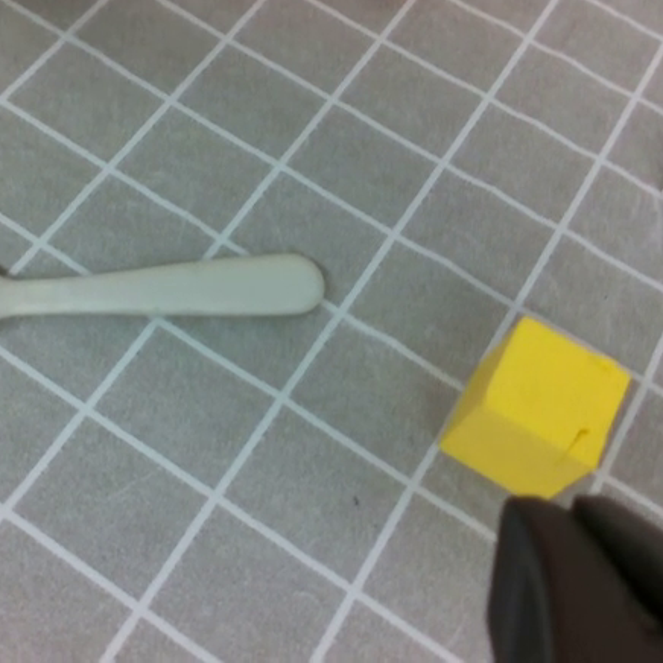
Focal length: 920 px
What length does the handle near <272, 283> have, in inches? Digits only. 4.0
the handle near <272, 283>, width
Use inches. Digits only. 0.6
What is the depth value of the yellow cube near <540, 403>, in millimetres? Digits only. 259
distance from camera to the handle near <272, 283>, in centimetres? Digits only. 29.9
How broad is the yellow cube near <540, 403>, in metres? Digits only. 0.041
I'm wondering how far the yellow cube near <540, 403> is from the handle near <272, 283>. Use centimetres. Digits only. 8.9
